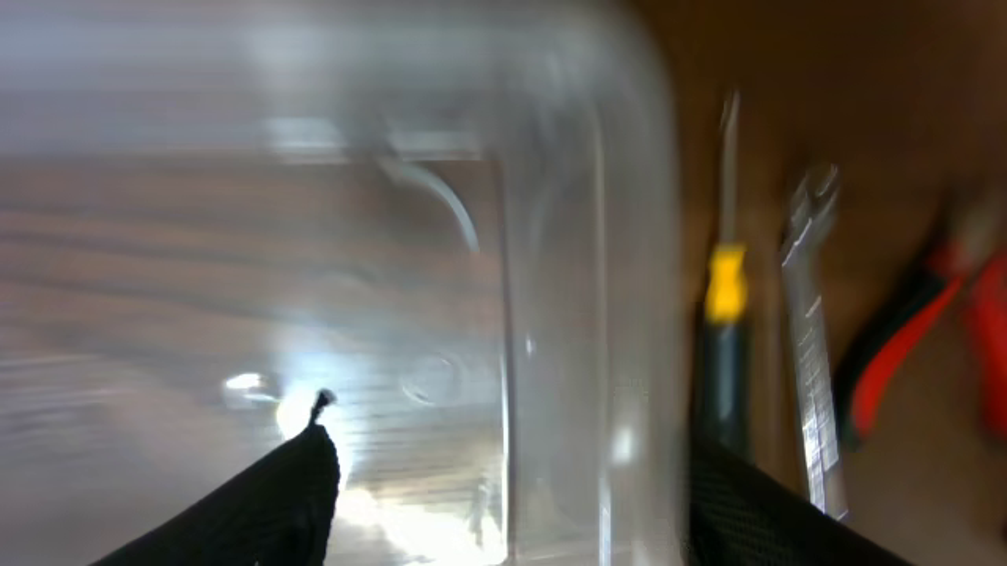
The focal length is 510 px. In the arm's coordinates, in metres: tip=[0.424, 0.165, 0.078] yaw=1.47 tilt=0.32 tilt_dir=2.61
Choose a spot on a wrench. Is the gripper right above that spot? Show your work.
Wrench: at (812, 203)
Going straight down, the gripper lands at: (466, 342)
Gap right in the picture ≈ 0.130 m
Gap up in the picture ≈ 0.050 m
Picture right, in the arm's axes = (cos(yaw), sin(yaw)) = (cos(1.47), sin(1.47)) = (0.101, 0.995)
Picture up, in the arm's axes = (-sin(yaw), cos(yaw)) = (-0.995, 0.101)
Move = gap right × picture right + gap up × picture up = 0.130 × (0.101, 0.995) + 0.050 × (-0.995, 0.101) = (-0.037, 0.134) m
Goal = tip + move = (0.424, 0.165) + (-0.037, 0.134) = (0.387, 0.299) m
Length of the move = √((-0.037)² + 0.134²) = 0.139 m
Lined up (within 0.02 m)? 0.139 ≥ 0.02, so no
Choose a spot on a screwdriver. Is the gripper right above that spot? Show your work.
Screwdriver: at (721, 376)
Going straight down, the gripper lands at: (466, 342)
Gap right in the picture ≈ 0.088 m
Gap up in the picture ≈ -0.010 m
Picture right, in the arm's axes = (cos(yaw), sin(yaw)) = (cos(1.47), sin(1.47)) = (0.101, 0.995)
Picture up, in the arm's axes = (-sin(yaw), cos(yaw)) = (-0.995, 0.101)
Move = gap right × picture right + gap up × picture up = 0.088 × (0.101, 0.995) + (-0.010) × (-0.995, 0.101) = (0.019, 0.087) m
Goal = tip + move = (0.424, 0.165) + (0.019, 0.087) = (0.443, 0.252) m
Length of the move = √(0.019² + 0.087²) = 0.089 m
Lined up (within 0.02 m)? 0.089 ≥ 0.02, so no
